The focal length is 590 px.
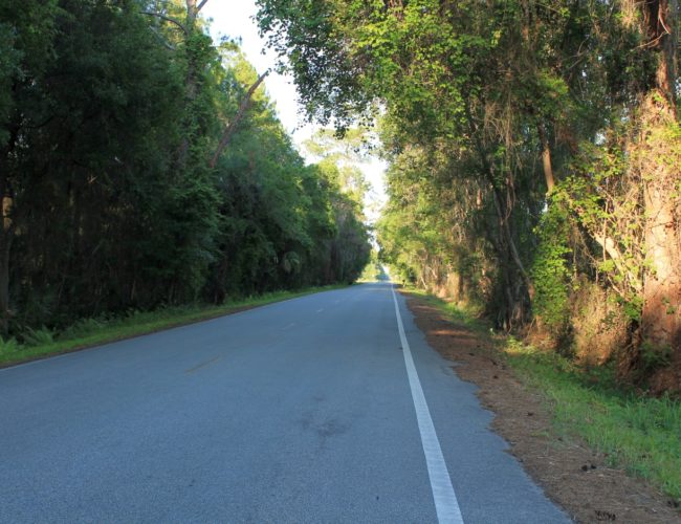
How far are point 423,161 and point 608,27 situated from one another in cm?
1021

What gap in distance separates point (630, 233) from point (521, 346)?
20.9 ft

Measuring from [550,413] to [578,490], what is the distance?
10.6 feet

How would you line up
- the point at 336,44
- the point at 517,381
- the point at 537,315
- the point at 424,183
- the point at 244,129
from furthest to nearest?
the point at 244,129
the point at 424,183
the point at 537,315
the point at 336,44
the point at 517,381

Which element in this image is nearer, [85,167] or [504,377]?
[504,377]

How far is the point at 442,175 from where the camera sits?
68.9ft

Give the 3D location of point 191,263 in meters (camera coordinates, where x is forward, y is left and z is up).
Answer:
(27.33, 6.96, -0.07)

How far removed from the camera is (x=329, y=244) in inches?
2916

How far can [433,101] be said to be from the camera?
12.1m

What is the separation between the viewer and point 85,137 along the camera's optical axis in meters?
17.6

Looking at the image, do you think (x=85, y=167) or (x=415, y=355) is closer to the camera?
(x=415, y=355)

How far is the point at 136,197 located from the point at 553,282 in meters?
17.3

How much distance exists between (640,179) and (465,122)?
150 inches

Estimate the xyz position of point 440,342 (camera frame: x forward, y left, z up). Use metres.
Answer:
(17.17, -2.93, -2.35)

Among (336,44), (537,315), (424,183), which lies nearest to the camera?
(336,44)

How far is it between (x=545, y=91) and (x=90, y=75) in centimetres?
1144

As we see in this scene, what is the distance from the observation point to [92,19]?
16.2 meters

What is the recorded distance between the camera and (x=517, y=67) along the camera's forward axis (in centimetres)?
1267

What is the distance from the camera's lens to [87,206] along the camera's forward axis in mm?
22750

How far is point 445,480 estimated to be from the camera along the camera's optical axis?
5.18m

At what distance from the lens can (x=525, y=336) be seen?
60.7 ft

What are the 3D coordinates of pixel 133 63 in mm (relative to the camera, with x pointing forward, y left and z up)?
(16172, 5709, 5478)

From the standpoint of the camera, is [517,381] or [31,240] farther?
[31,240]
